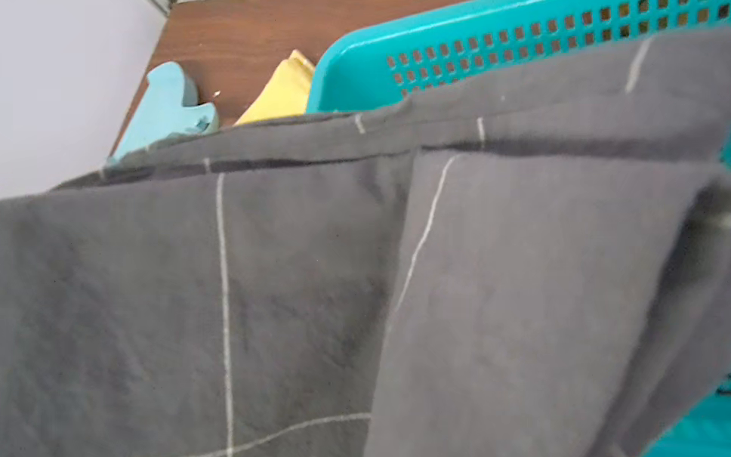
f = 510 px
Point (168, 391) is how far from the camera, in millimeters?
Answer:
134
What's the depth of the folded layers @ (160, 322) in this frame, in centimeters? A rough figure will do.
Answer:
13
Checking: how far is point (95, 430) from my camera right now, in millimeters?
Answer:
130
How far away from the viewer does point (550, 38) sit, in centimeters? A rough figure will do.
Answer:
34
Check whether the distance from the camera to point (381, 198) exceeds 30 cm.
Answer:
No.
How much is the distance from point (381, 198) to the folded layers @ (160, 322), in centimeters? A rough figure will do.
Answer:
7
